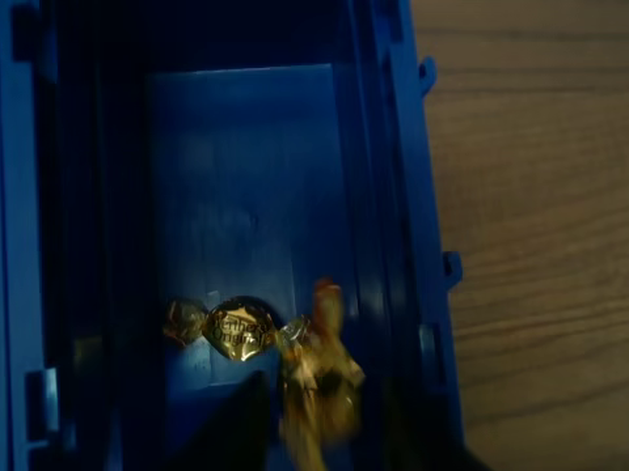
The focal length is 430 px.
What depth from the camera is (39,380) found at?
96 mm

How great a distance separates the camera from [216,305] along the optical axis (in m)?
0.174

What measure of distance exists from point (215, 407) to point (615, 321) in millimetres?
183

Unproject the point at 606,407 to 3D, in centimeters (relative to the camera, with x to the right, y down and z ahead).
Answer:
(13.3, 7.9, 18.9)

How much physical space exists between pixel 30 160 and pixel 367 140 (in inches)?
3.60

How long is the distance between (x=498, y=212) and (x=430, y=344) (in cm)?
11.5

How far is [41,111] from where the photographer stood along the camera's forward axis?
10.4cm

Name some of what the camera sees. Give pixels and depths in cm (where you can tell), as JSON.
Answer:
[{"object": "blue three-compartment tray", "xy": [385, 196], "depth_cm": 12.3}, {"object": "gold wrapped candy", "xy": [317, 380]}]

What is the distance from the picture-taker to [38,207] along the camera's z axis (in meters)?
0.098

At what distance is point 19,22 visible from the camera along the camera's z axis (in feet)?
0.339

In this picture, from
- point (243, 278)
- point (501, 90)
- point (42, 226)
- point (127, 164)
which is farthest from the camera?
point (501, 90)

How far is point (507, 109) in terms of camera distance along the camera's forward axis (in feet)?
0.662

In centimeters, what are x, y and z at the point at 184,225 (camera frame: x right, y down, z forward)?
(-5.3, -0.4, 17.8)

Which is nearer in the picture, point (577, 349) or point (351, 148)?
point (351, 148)

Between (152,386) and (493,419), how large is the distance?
14.2 centimetres

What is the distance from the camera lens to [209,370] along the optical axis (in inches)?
6.70

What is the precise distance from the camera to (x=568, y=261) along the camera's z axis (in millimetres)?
195

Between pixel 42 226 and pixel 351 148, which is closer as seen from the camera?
pixel 42 226
